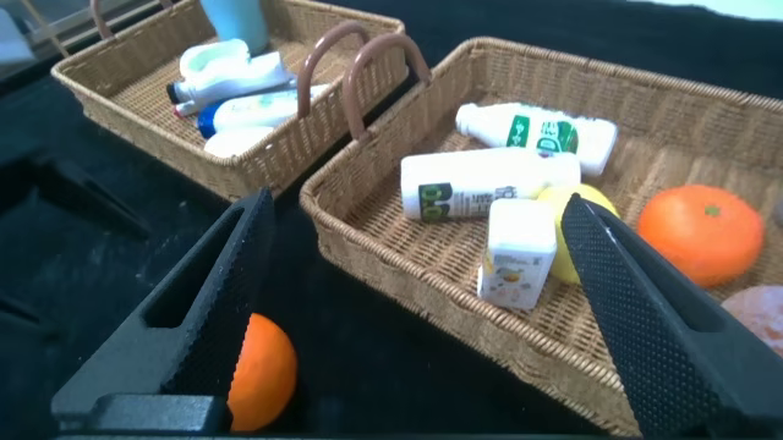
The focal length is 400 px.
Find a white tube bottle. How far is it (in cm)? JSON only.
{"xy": [523, 126], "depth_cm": 37.0}
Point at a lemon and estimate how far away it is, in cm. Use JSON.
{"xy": [556, 194], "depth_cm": 30.2}
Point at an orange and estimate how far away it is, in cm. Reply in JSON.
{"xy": [700, 225], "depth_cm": 27.3}
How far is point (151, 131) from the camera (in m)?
0.426
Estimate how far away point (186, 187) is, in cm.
45.4
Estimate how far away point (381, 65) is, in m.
0.490
